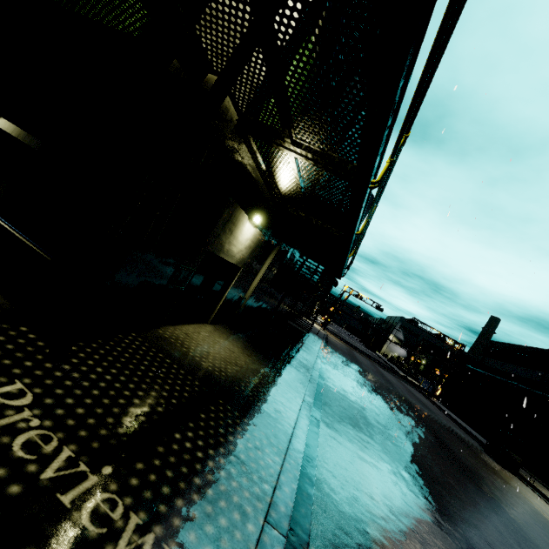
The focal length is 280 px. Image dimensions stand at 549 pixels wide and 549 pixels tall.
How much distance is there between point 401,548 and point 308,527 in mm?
2261

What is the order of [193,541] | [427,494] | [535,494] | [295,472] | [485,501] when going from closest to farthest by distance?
[193,541] → [295,472] → [427,494] → [485,501] → [535,494]

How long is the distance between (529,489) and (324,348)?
1512cm

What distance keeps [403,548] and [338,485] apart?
1.35 m

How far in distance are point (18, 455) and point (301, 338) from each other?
63.0 feet

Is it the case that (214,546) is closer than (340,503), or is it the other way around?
(214,546)

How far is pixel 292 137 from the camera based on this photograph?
16.3 feet

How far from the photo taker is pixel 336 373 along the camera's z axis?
16944 millimetres

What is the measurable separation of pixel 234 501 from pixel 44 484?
2074 millimetres

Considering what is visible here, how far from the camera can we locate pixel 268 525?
3.39 m

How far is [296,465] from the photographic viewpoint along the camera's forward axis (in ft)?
16.1

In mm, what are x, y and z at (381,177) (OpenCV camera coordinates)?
(1798, -1633, 4677)

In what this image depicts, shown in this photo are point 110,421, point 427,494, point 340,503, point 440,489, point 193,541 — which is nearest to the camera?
point 193,541

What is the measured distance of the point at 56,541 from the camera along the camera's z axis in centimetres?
216

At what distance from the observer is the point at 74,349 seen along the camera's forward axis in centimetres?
449

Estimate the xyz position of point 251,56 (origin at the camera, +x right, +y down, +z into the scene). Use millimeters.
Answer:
(-312, -2908, 3730)

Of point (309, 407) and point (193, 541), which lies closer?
point (193, 541)

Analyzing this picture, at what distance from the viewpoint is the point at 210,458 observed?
393cm

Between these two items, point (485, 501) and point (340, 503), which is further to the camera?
point (485, 501)

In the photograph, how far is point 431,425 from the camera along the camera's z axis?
62.1ft

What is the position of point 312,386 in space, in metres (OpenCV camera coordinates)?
(1.41, 4.12, 10.20)

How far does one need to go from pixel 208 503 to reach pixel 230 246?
248 inches

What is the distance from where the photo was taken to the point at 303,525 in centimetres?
402
